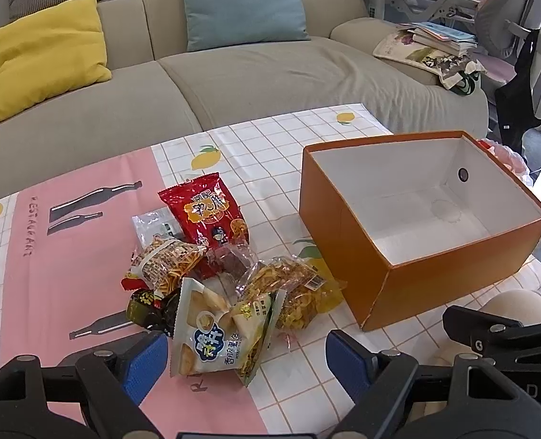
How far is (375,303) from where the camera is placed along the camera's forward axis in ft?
1.110

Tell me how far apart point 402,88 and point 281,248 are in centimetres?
75.0

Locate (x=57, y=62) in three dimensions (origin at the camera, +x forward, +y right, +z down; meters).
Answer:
(0.872, -0.637, -0.501)

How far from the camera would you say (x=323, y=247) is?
45.4 centimetres

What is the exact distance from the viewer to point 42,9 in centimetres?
93.1

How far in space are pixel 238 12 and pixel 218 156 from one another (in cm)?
77.7

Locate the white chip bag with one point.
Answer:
[219,339]

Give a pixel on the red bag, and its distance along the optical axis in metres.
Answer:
(209, 216), 0.446 metres

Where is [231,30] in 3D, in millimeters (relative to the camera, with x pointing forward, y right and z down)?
(1123, -124, -672)

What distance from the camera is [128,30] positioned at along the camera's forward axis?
1087 mm

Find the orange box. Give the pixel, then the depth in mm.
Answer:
(426, 287), 352 mm

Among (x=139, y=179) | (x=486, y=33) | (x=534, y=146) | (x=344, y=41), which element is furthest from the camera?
(x=534, y=146)

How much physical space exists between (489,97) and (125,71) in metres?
1.343

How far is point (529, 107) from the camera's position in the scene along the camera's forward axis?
3.601 feet

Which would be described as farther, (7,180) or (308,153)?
(7,180)

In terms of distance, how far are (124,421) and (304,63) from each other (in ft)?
3.477

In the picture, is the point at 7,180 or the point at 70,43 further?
the point at 70,43

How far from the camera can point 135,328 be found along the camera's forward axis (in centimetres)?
37.9

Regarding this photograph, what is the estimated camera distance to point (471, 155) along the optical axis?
1.672 ft

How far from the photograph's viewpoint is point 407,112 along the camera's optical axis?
37.36 inches

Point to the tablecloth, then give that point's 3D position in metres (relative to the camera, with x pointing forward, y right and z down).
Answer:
(64, 278), at (0.429, -0.285, 0.077)
